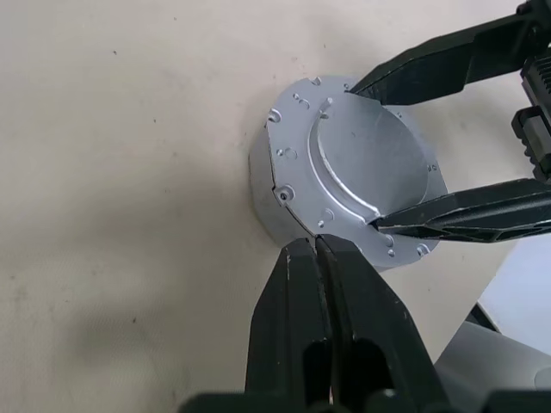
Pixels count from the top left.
* **viewer distance to point column 171, row 138:** 14.7 centimetres
* **distance from camera to point column 261, row 101:** 17.6 centimetres
* **closest to lens, point column 263, row 169 or point column 98, row 330:** Point column 98, row 330
